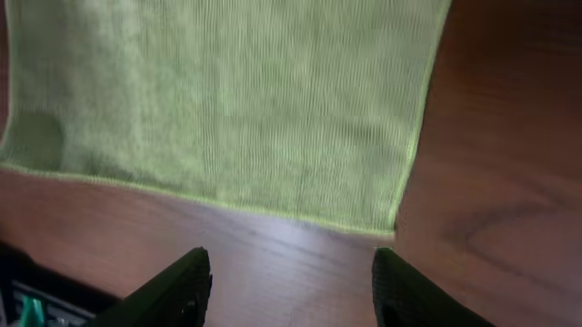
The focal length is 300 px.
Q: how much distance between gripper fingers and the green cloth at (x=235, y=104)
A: approx. 13.3 centimetres
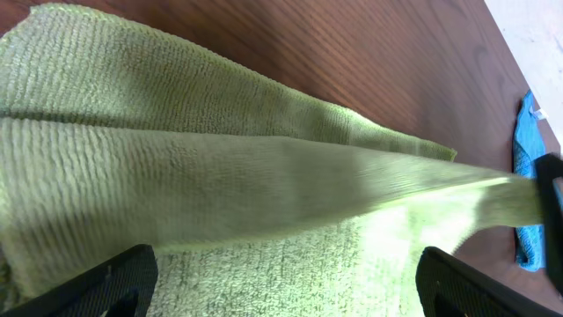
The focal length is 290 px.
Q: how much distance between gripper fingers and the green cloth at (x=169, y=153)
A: approx. 6.2 centimetres
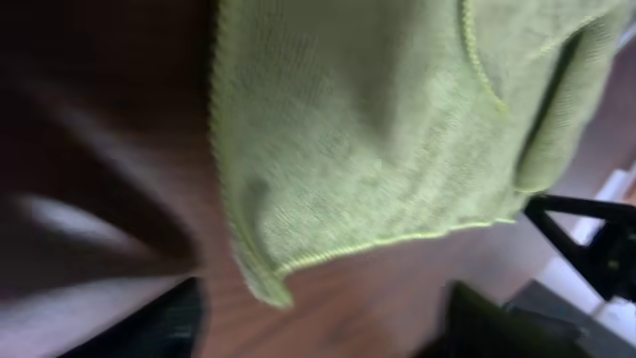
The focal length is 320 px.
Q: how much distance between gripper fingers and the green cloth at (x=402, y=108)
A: approx. 7.3 centimetres
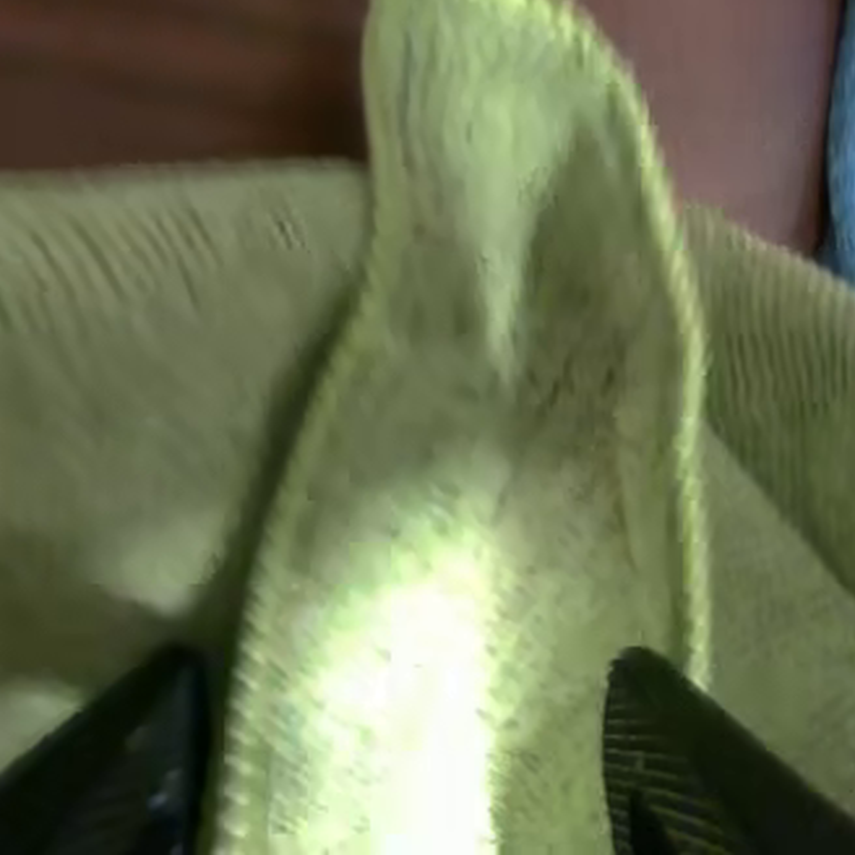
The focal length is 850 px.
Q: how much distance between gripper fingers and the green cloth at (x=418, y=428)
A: approx. 3.1 centimetres
